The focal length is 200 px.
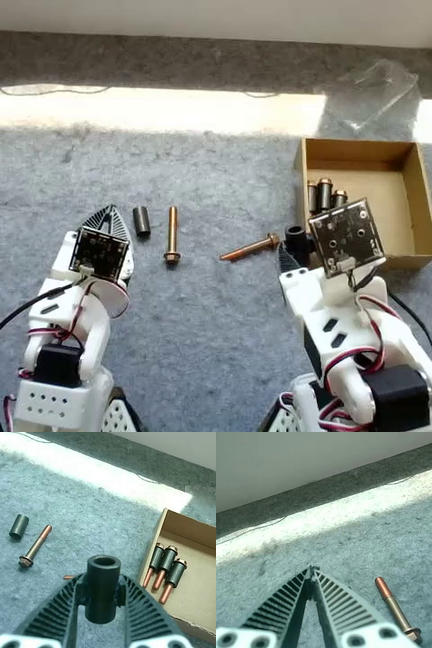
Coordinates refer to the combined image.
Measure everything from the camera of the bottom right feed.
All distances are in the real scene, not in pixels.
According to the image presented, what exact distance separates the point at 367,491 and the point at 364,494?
1.1 cm

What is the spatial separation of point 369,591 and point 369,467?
30.2 cm

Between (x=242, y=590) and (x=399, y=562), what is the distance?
20.6cm

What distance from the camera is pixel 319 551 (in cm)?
28.8

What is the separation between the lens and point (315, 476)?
1.471ft

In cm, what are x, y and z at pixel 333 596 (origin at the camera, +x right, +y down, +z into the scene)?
(0.5, 2.9, 10.3)

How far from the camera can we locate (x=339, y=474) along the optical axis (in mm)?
448

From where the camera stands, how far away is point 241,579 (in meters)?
0.288

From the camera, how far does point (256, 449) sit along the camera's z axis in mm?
394

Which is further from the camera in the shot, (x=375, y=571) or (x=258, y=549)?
(x=258, y=549)

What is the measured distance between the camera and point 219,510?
0.458m

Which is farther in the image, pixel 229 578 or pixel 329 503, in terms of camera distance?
pixel 329 503

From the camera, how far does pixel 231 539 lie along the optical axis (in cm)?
36.7

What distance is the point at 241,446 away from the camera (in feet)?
1.264

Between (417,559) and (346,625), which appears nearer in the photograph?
(346,625)

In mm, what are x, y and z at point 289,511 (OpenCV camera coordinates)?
(-66, -56, 390)
